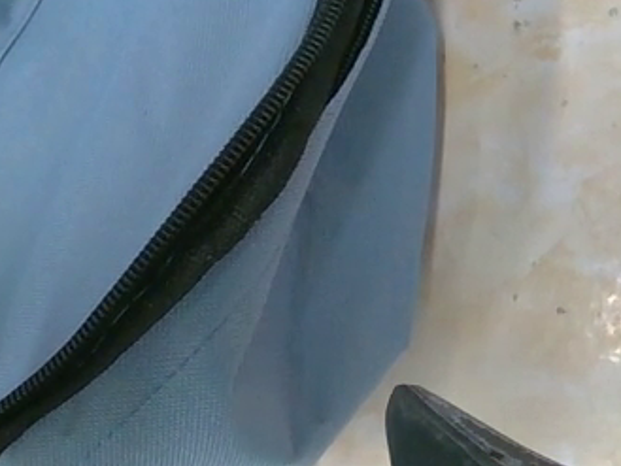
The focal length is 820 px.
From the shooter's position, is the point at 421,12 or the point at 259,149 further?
the point at 421,12

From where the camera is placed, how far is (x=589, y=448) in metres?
0.227

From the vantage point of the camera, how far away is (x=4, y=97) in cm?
28.2

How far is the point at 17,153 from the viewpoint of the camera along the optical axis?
0.276 metres

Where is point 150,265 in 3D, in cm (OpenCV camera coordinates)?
(-3.2, 0.6, 15.8)

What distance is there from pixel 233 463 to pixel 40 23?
174 millimetres

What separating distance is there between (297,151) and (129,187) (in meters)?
0.040

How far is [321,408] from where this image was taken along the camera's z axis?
21.3 centimetres

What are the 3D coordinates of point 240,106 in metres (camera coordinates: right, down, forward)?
(-0.015, -0.026, 0.171)

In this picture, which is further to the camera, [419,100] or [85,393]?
[419,100]

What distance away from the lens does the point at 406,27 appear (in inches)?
9.35

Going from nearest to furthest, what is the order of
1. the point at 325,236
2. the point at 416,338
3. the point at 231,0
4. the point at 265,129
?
the point at 265,129 < the point at 231,0 < the point at 325,236 < the point at 416,338

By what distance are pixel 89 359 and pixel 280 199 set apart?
0.051 metres

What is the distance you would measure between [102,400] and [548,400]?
12.6cm

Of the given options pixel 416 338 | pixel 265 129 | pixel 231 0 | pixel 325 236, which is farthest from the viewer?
pixel 416 338

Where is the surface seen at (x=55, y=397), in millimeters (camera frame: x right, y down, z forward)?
(-51, 32, 155)

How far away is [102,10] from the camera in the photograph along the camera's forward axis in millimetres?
264

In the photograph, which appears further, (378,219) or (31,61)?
(31,61)

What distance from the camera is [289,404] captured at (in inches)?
8.06

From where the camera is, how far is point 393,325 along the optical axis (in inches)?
9.04

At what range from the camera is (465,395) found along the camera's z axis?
9.68 inches

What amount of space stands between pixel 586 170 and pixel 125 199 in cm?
12.6
